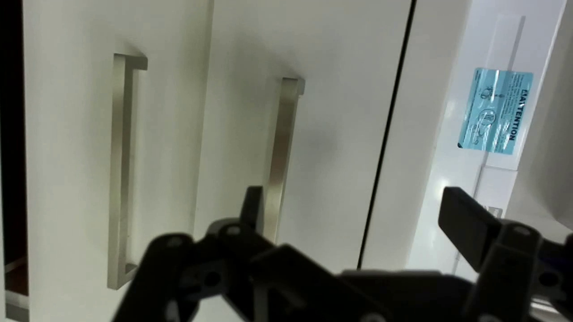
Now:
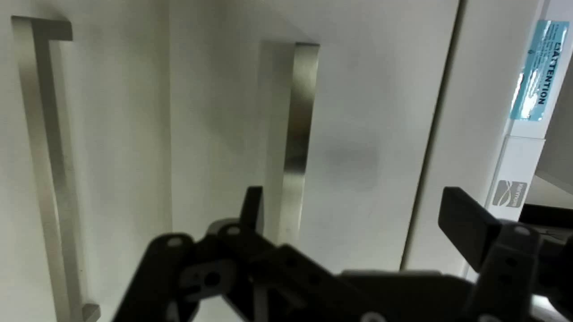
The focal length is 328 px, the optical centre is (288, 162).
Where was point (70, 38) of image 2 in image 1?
[146, 68]
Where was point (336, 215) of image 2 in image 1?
[312, 203]
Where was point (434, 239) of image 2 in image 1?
[385, 228]
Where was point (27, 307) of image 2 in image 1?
[86, 261]
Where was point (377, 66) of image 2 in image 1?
[343, 97]
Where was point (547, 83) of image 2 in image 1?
[516, 122]
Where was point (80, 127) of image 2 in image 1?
[143, 129]
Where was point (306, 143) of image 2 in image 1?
[288, 145]
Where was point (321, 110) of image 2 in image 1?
[304, 125]
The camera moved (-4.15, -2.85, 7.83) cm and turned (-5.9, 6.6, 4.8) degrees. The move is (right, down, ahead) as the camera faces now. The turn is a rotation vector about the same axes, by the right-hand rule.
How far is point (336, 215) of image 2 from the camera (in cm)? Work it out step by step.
In image 1: (312, 203)
Lens distortion: small
Corrected for the turn = (312, 203) rotated by (5.9, -6.6, -4.8) degrees = (276, 168)
Shift in x = 276 - 336 = -60 px
Pixels from centre = 276 - 288 = -12 px
Depth = (focal length * move right - pixels from centre * move ahead) / shift = (328 * (-4.15) - (-12) * 7.83) / (-60) = (-1361.2 - (-93.96)) / (-60) = -1267.24 / (-60) = 21.1 cm
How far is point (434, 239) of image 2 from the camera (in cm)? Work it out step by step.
In image 1: (385, 228)
Lens distortion: small
Corrected for the turn = (385, 228) rotated by (5.9, -6.6, -4.8) degrees = (348, 186)
Shift in x = 348 - 434 = -86 px
Pixels from centre = 348 - 288 = 60 px
Depth = (focal length * move right - pixels from centre * move ahead) / shift = (328 * (-4.15) - 60 * 7.83) / (-86) = (-1361.2 - 469.8) / (-86) = -1831 / (-86) = 21.3 cm
